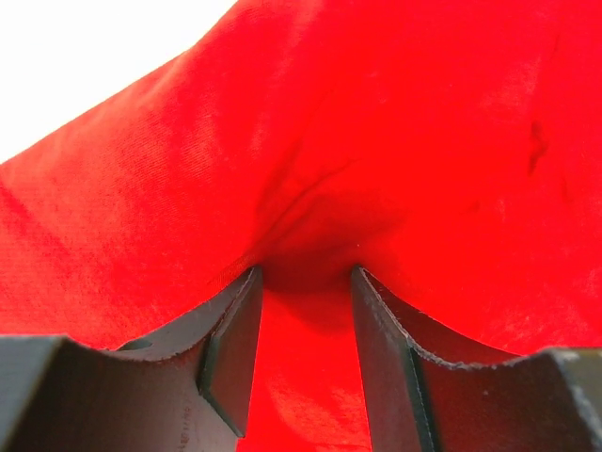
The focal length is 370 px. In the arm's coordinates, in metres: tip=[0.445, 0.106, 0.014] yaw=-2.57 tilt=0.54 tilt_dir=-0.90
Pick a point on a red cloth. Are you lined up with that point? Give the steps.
Red cloth: pixel (415, 141)
Where the gripper would land: (305, 272)
Offset right in the picture ≈ 0.042 m
Offset up in the picture ≈ 0.053 m
Picture right, in the arm's axes = (cos(yaw), sin(yaw)) = (cos(-2.57), sin(-2.57)) = (-0.841, -0.541)
Picture up, in the arm's axes = (-sin(yaw), cos(yaw)) = (0.541, -0.841)
Move = offset right · picture right + offset up · picture up = 0.042 · (-0.841, -0.541) + 0.053 · (0.541, -0.841) = (-0.007, -0.067) m
New position = tip + move = (0.445, 0.106) + (-0.007, -0.067) = (0.438, 0.039) m
Distance to move = √((-0.007)² + (-0.067)²) = 0.067 m
Lined up (within 0.02 m)? 0.067 ≥ 0.02, so no
